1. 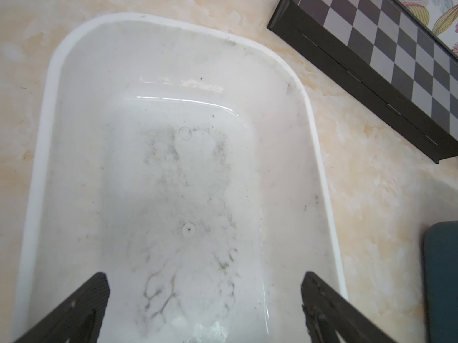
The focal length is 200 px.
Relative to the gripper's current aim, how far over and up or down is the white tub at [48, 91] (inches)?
Left: 2.9 inches, up: 3.1 inches
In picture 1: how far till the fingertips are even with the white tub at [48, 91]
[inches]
1.4 inches
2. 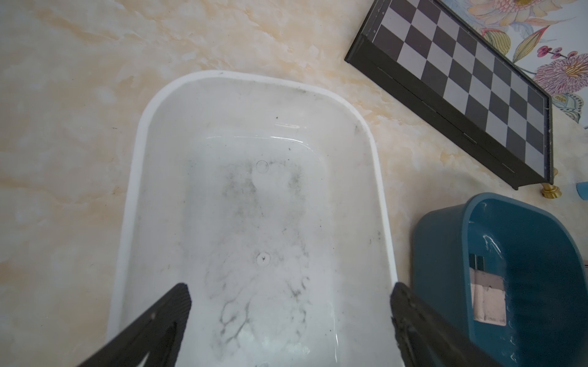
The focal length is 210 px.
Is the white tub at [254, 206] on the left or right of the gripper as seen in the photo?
Left
